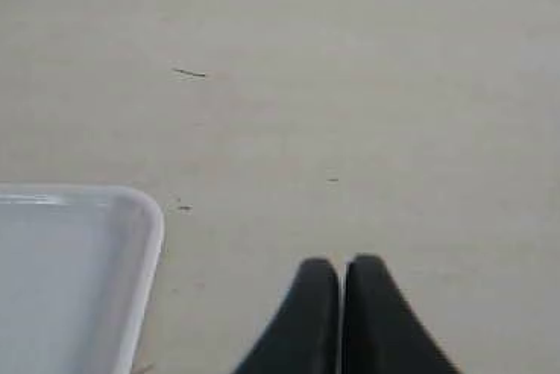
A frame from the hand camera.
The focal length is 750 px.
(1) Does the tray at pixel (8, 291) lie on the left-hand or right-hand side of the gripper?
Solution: Left.
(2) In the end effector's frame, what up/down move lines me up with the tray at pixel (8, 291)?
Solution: You'd move 11.8 cm down.
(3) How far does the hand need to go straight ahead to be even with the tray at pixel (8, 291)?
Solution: 18.3 cm ahead.
